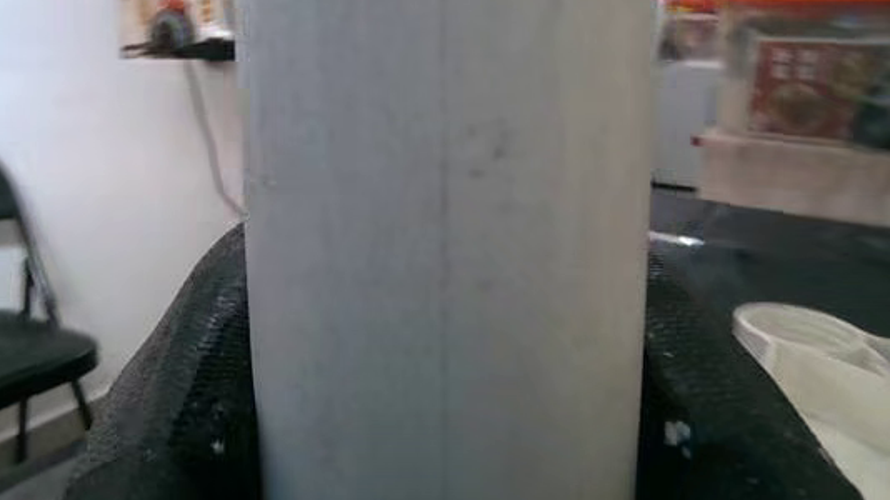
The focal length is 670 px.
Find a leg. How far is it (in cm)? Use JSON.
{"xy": [449, 169], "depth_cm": 5.4}
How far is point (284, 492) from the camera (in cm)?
6.0
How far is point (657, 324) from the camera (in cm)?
6.5
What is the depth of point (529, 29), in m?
0.054
